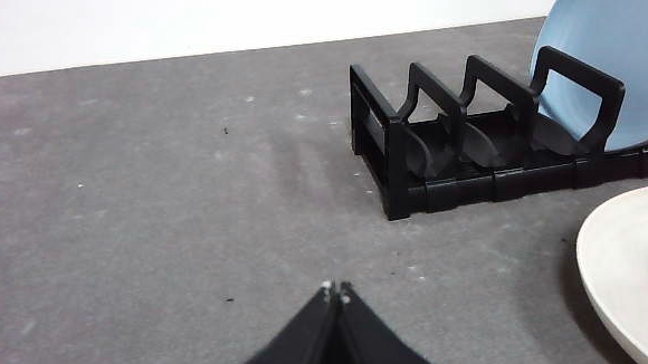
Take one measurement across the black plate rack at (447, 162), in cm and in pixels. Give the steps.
Real span: about 20.2 cm
Opposite edges: (352, 144), (616, 118)
Span in the image = sqrt((616 - 352)^2 + (144 - 118)^2) = 265 px
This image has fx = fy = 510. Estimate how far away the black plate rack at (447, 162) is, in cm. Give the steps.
Distance from the camera = focal length * real span / span in the image = 510 * 20.2 / 265 = 38.9 cm
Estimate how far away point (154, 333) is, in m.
0.28
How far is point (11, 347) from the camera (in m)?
0.28
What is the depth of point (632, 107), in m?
0.39
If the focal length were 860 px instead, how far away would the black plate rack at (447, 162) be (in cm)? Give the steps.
Distance from the camera = focal length * real span / span in the image = 860 * 20.2 / 265 = 65.6 cm
